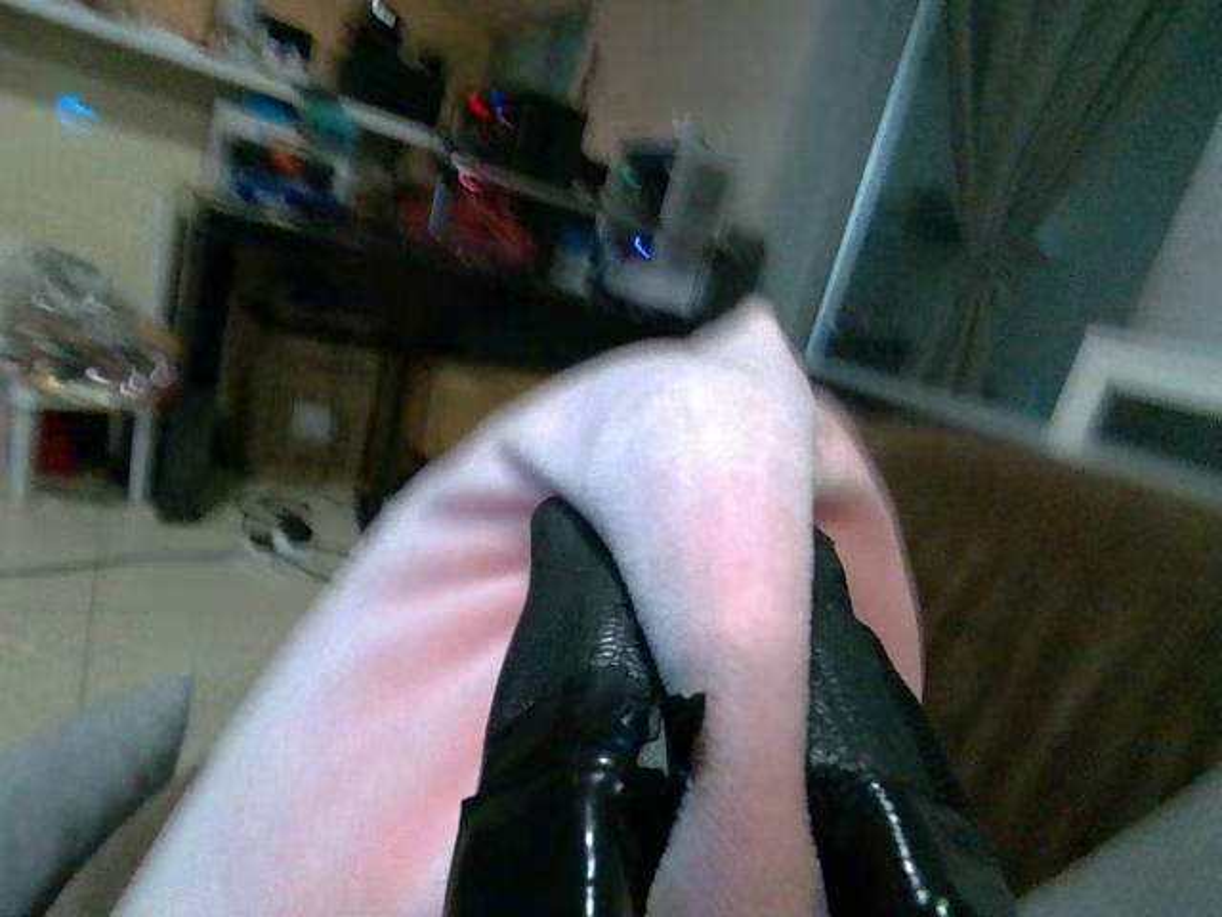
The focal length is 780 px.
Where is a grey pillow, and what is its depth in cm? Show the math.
Pixel: (79, 778)
Edges: (34, 740), (120, 821)
Size in pixels = √((120 − 34)² + (821 − 740)²) = 118 px
Real size ≈ 7.5 cm
Distance from the camera = focal length × real size ÷ size in pixels = 780 × 7.5 ÷ 118 = 49.6 cm
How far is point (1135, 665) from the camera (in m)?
0.489
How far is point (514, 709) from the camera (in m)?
0.063
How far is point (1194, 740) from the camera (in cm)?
45.1
